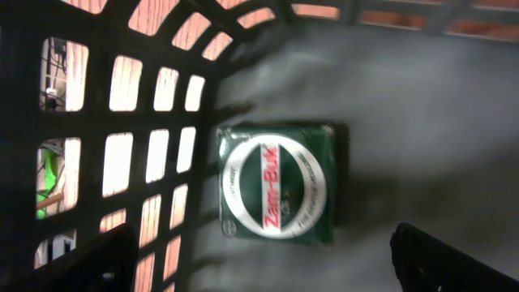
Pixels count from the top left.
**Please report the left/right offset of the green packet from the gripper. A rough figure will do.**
Something like 1 centimeter right.

